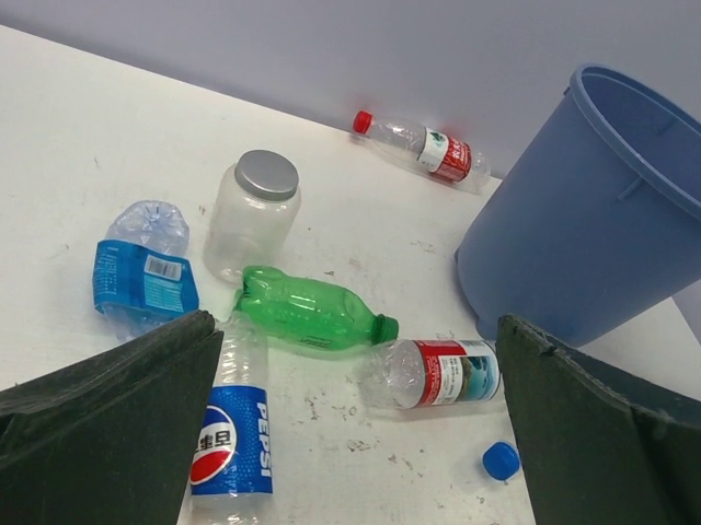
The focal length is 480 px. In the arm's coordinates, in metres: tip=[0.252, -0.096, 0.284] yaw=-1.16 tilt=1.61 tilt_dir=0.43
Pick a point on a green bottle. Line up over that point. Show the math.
Green bottle: pixel (310, 312)
Going straight down, the gripper lands at: (216, 506)
Gap right in the picture ≈ 0.046 m
Gap up in the picture ≈ 0.168 m
Picture right, in the arm's axes = (cos(yaw), sin(yaw)) = (cos(-1.16), sin(-1.16)) = (0.399, -0.917)
Picture up, in the arm's axes = (-sin(yaw), cos(yaw)) = (0.917, 0.399)
Move = gap right × picture right + gap up × picture up = 0.046 × (0.399, -0.917) + 0.168 × (0.917, 0.399) = (0.172, 0.025) m
New position = tip + move = (0.252, -0.096) + (0.172, 0.025) = (0.424, -0.071) m
Length of the move = √(0.172² + 0.025²) = 0.174 m
Lined up before moving (within 0.02 m)? 0.174 ≥ 0.02, so no
